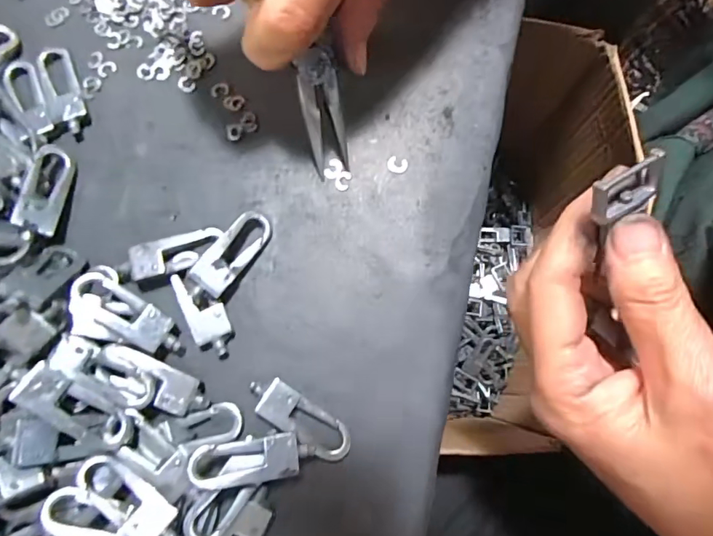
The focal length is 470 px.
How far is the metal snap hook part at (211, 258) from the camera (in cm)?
19.2
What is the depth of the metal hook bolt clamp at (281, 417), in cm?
18.3
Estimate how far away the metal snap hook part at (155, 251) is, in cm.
19.2
